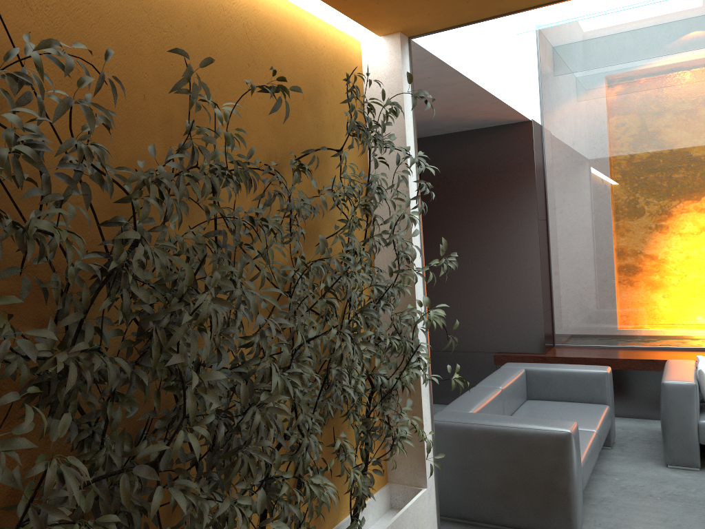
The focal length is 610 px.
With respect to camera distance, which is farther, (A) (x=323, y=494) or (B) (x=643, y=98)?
(B) (x=643, y=98)

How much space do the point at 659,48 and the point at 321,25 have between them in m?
4.39

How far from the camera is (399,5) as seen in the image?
306 cm

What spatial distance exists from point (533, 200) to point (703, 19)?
7.58ft

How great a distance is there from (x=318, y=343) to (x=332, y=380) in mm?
156

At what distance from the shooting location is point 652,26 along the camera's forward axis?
607 centimetres

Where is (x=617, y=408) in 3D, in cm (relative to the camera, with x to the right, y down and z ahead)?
(259, 140, 596)

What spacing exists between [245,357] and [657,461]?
3892 mm

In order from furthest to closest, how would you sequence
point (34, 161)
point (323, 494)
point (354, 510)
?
1. point (354, 510)
2. point (323, 494)
3. point (34, 161)

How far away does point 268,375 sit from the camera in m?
1.89

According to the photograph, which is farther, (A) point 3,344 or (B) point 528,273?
(B) point 528,273

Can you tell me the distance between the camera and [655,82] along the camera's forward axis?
6.09 meters

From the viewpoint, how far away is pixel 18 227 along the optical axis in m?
1.39

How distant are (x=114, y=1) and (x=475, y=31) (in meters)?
3.31

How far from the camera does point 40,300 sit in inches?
69.0

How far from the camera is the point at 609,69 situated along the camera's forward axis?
247 inches

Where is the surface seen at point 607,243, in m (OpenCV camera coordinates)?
(2.66, -0.22, 6.37)

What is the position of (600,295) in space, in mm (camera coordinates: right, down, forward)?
(2608, 323, 6433)

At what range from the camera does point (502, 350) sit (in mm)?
6487

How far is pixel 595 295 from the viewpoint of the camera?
6458mm

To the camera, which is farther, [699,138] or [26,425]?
[699,138]

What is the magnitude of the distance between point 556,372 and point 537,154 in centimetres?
235

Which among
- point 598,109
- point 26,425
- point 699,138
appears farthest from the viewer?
point 598,109
